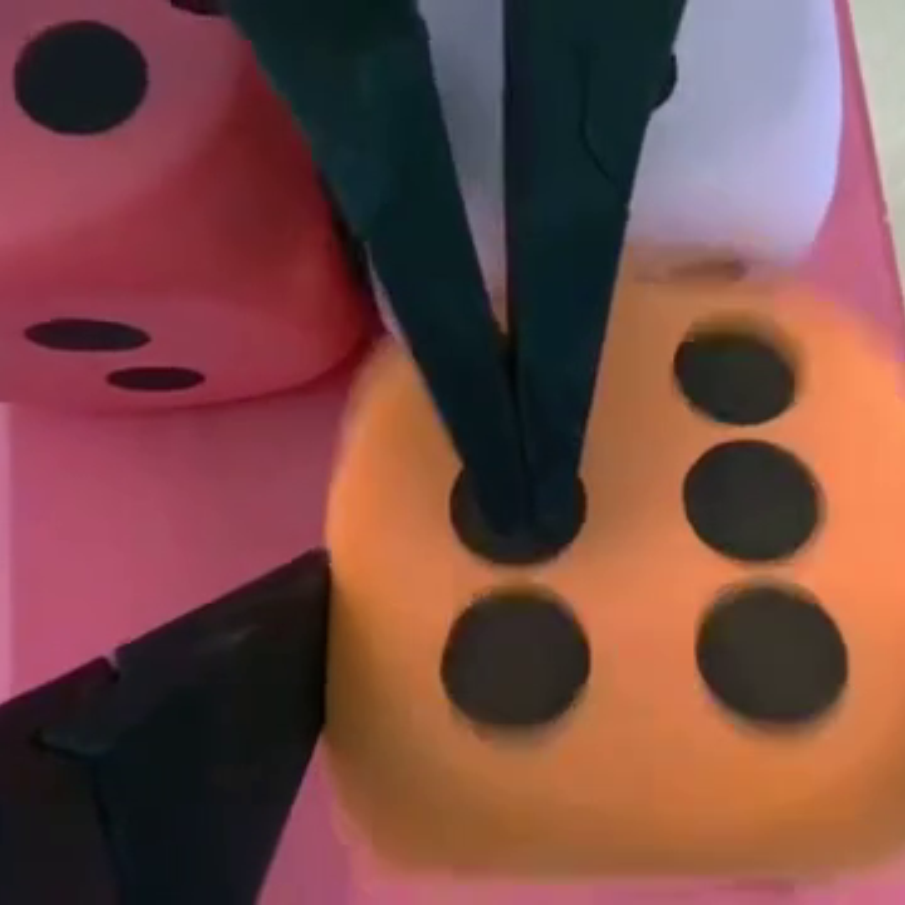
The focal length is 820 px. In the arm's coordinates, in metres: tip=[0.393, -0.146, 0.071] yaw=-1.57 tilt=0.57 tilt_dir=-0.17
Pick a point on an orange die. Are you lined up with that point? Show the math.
Orange die: at (637, 592)
Spot straight below the gripper: (648, 587)
Error right in the picture ≈ -0.004 m
Error up in the picture ≈ -0.001 m
Picture right, in the arm's axes = (cos(yaw), sin(yaw)) = (cos(-1.57), sin(-1.57)) = (0.001, -1.000)
Picture up, in the arm's axes = (-sin(yaw), cos(yaw)) = (1.000, 0.001)
Move = error right * picture right + error up * picture up = -0.004 * (0.001, -1.000) + (-0.001) * (1.000, 0.001) = (-0.001, 0.004) m
Goal = tip + move = (0.393, -0.146) + (-0.001, 0.004) = (0.392, -0.142) m
Distance to move = sqrt((-0.001)^2 + 0.004^2) = 0.004 m
Lined up (within 0.02 m)? 0.004 < 0.02, so yes
